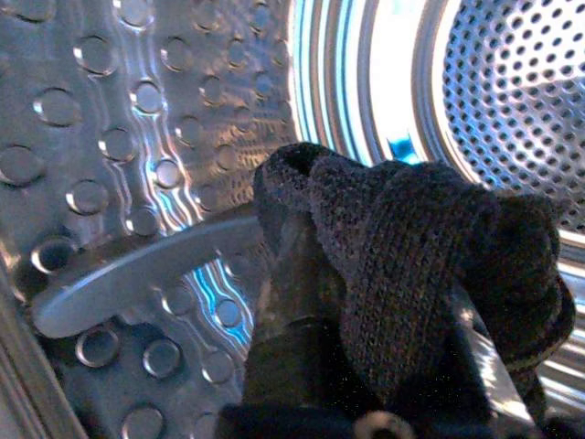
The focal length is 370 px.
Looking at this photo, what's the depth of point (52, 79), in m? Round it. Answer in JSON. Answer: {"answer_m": 0.22}
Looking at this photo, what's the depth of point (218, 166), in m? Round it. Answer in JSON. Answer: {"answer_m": 0.34}
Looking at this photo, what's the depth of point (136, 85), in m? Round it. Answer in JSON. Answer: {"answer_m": 0.27}
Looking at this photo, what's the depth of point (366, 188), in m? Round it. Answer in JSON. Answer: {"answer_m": 0.06}
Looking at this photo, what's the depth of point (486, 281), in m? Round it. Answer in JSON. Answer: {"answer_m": 0.07}
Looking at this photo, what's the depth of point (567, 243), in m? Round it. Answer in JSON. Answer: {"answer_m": 0.37}
